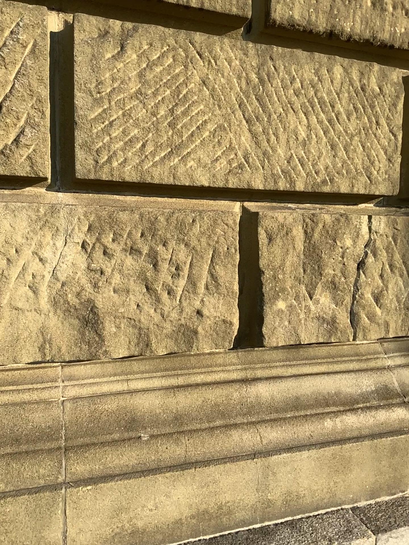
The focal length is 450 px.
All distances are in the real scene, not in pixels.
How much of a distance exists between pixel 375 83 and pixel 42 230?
3.89 feet

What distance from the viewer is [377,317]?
1.60m

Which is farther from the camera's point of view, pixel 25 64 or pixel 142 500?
pixel 142 500

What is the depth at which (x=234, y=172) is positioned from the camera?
1.38 meters

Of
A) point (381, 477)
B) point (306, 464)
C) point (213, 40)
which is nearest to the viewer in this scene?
point (213, 40)

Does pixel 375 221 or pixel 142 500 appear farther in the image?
pixel 375 221

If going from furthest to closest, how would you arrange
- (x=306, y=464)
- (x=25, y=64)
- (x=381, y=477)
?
(x=381, y=477) > (x=306, y=464) > (x=25, y=64)

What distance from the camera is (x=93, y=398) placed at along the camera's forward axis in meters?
1.34

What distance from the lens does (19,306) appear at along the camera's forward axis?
1.23 metres

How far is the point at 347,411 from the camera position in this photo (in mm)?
1512

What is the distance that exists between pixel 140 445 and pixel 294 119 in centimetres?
109

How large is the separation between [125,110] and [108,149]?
0.12 m

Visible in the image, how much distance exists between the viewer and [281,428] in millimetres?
1412

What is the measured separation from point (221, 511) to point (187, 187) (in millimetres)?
981

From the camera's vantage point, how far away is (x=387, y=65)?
156cm

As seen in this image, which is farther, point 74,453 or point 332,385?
point 332,385

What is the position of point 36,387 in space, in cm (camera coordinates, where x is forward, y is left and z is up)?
(130, 48, -35)

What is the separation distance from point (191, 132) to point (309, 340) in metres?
0.77

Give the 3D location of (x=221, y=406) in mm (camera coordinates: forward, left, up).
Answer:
(1416, -56, -439)

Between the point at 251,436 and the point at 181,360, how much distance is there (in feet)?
1.05

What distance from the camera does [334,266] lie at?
1.52m

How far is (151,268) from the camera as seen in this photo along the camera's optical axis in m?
1.33

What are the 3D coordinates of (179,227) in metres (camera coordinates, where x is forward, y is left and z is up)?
(1.35, 0.07, 0.12)
